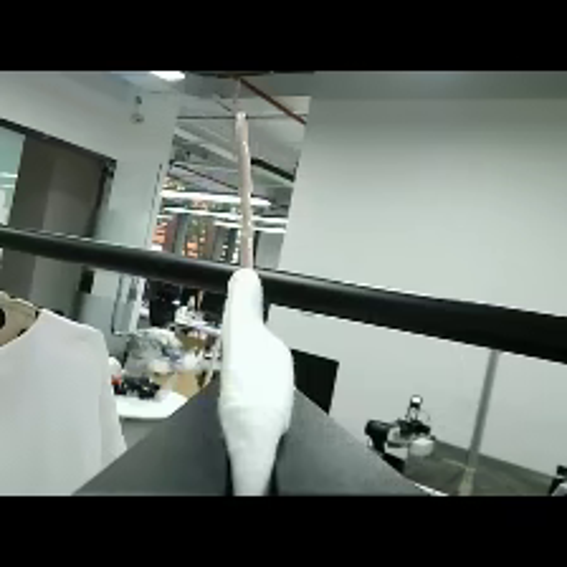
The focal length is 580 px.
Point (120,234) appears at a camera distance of 532.8 centimetres.
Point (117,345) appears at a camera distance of 553.0 centimetres.
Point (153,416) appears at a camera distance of 274.5 centimetres.
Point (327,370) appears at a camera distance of 238.8 centimetres.
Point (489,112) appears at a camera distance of 292.7 centimetres.
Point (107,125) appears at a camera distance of 508.8 centimetres.
